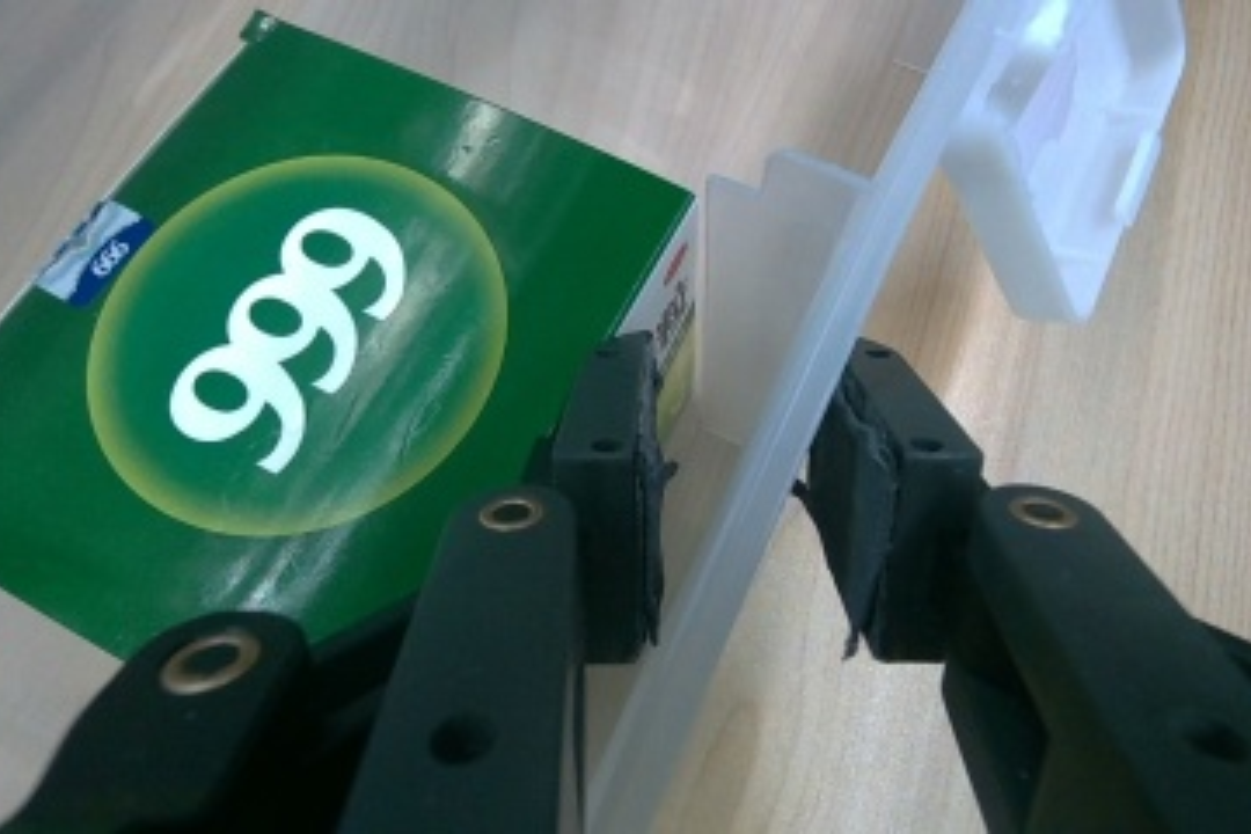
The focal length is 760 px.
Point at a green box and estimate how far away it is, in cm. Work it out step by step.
Location: (272, 373)
Edge pixels: (98, 645), (539, 126)
Size in the image = √((539 − 98)² + (645 − 126)²) = 681 px
True size ≈ 8.6 cm
Distance from the camera = focal length × true size / size in the image = 760 × 8.6 / 681 = 9.6 cm
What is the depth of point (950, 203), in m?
0.199
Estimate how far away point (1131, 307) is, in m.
0.188
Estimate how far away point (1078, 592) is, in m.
0.061
